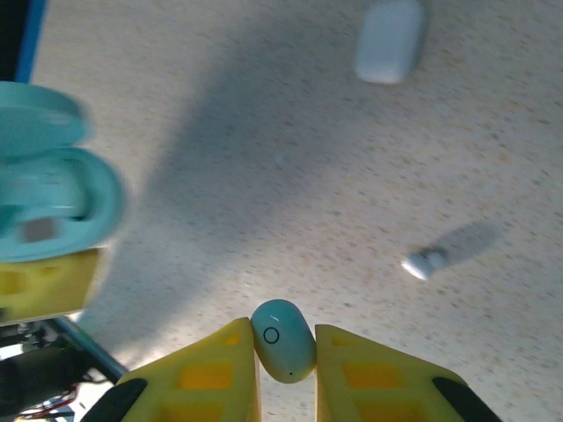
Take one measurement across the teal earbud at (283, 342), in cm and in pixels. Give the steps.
Actual size ~ 2.1 cm
Edges: (265, 302), (301, 379)
Size in the image = sqrt((301 - 265)**2 + (379 - 302)**2) = 85 px
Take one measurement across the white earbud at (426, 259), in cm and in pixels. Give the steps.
Actual size ~ 3.0 cm
Edges: (410, 273), (441, 247)
Size in the image = sqrt((441 - 410)**2 + (273 - 247)**2) = 40 px
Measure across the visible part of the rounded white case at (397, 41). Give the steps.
Actual size ~ 4.7 cm
Edges: (358, 34), (422, 46)
Size in the image = sqrt((422 - 358)**2 + (46 - 34)**2) = 65 px
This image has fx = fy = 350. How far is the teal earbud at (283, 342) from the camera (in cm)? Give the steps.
Distance from the camera = focal length * actual size / size in the image = 350 * 2.1 / 85 = 8.6 cm
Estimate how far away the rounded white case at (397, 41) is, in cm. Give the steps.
Distance from the camera = focal length * actual size / size in the image = 350 * 4.7 / 65 = 25.3 cm
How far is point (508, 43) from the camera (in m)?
0.230
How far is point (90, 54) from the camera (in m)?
0.448
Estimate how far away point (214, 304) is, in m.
0.340
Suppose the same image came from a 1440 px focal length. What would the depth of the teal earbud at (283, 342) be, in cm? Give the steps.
Distance from the camera = focal length * actual size / size in the image = 1440 * 2.1 / 85 = 35.6 cm
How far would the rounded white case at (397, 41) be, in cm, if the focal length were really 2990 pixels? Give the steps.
Distance from the camera = focal length * actual size / size in the image = 2990 * 4.7 / 65 = 216.2 cm
